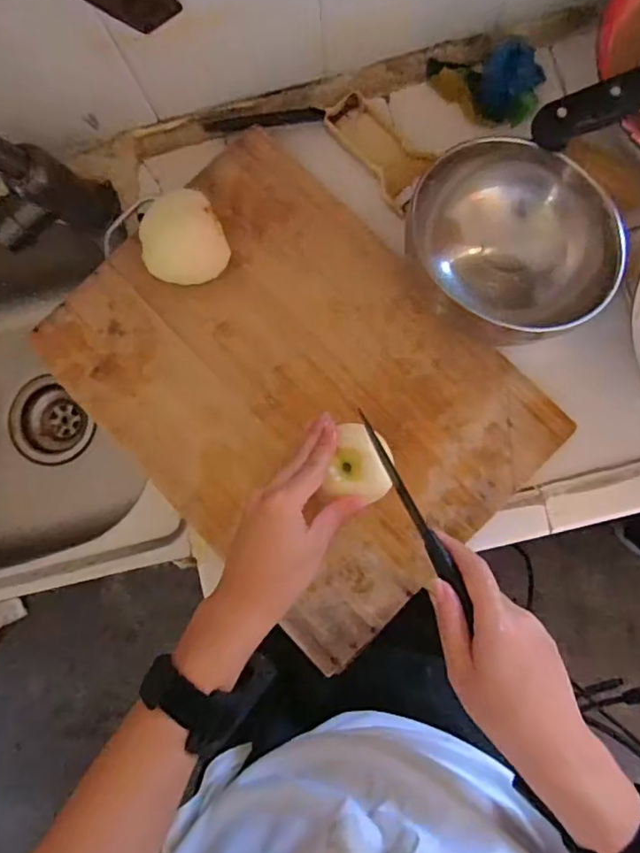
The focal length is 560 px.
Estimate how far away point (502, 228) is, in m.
0.40
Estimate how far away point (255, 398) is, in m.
0.46
